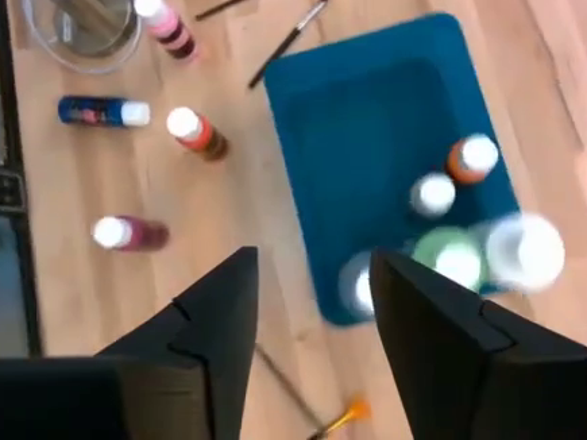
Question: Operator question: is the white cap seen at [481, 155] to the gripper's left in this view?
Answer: No

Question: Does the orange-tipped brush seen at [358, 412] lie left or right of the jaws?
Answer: Right

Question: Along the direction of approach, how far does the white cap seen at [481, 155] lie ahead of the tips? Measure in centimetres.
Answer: ~23.4 cm

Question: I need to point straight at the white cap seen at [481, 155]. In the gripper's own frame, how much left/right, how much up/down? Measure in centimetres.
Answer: Right by 14.3 cm and down by 3.6 cm

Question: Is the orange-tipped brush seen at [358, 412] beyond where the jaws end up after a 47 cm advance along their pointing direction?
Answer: No

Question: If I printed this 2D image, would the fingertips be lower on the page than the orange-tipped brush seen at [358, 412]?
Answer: No

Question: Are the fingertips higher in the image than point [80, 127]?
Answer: No

